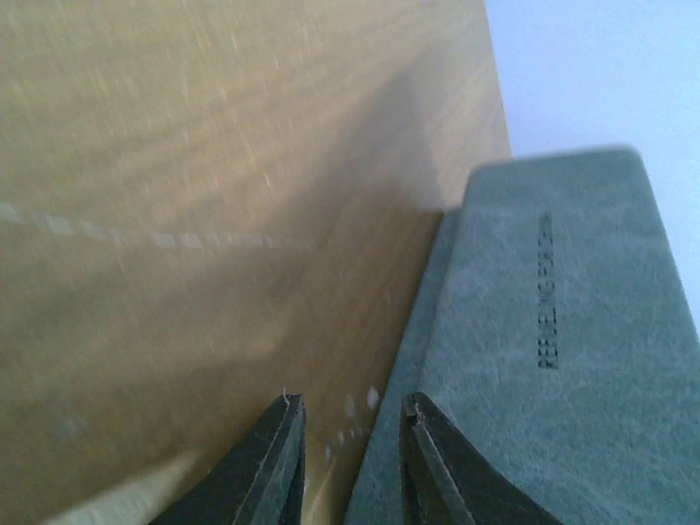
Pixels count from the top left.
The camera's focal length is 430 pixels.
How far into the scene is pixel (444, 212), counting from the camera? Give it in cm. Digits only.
21.1
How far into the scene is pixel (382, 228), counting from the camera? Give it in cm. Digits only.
14.9
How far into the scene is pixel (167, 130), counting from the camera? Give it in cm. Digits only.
7.5
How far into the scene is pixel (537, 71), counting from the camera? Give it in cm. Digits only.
42.0
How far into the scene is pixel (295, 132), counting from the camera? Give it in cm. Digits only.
10.9
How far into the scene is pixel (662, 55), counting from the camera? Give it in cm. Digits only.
37.8
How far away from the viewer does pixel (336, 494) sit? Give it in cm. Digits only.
11.3
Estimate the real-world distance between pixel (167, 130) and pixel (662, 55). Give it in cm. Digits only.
46.4
